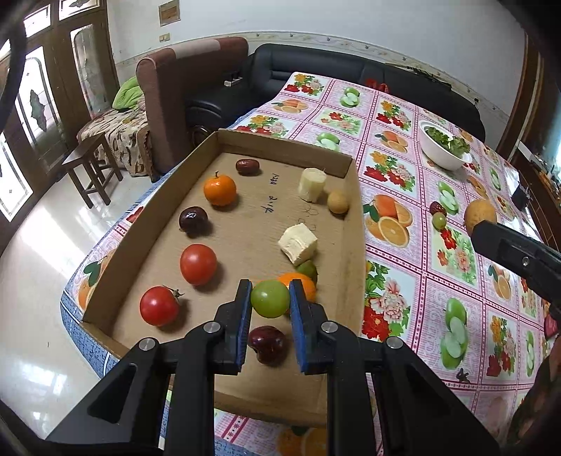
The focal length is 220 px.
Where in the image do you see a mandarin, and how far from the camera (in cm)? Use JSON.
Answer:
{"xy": [220, 189], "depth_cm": 22.3}

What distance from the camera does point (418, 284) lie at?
19.6cm

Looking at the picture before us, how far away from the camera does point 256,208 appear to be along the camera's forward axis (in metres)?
0.24

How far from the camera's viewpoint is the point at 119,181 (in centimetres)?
150.8

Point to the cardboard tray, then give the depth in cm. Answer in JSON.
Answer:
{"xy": [345, 224], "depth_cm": 23.4}

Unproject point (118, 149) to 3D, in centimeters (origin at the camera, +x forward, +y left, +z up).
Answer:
(138.9, 126.0, 66.7)

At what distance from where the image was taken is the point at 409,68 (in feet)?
3.28

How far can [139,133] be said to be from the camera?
1.21 m

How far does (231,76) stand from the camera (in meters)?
1.31

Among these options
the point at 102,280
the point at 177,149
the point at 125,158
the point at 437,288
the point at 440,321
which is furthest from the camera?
the point at 125,158

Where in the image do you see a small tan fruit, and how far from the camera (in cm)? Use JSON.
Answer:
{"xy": [337, 201], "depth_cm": 23.5}

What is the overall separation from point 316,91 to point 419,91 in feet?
3.84

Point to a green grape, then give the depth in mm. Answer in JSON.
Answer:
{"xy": [270, 299], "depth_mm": 107}

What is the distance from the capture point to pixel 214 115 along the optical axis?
3.744ft

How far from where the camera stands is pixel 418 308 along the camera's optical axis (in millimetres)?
178

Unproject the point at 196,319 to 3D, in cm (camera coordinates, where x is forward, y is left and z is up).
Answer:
(16.3, 6.1, -7.5)

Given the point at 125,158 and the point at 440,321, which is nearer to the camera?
the point at 440,321

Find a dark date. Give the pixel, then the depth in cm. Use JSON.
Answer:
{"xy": [247, 166], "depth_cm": 27.1}

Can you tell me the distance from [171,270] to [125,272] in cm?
4.7

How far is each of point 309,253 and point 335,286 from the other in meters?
0.04

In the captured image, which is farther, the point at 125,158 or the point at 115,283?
the point at 125,158

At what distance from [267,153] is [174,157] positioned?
1269 mm

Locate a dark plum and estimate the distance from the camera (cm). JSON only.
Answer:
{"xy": [193, 219], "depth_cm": 20.3}
